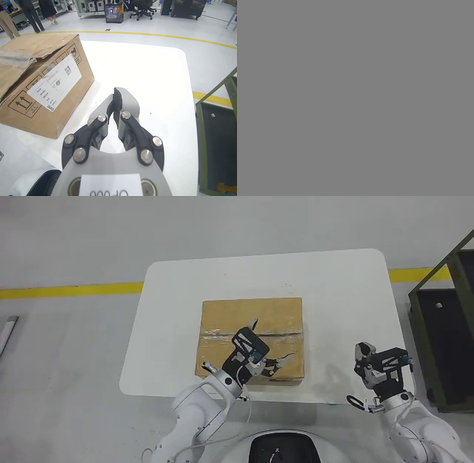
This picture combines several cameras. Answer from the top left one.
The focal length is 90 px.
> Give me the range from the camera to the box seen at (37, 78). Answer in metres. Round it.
The camera's distance to the box seen at (37, 78) comes out to 0.16 meters.
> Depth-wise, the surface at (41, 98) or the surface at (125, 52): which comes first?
Looking at the surface at (41, 98) and the surface at (125, 52), what sits nearer the lens is the surface at (41, 98).
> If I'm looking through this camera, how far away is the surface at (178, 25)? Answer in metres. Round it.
Looking through the camera, the surface at (178, 25) is about 2.08 meters away.
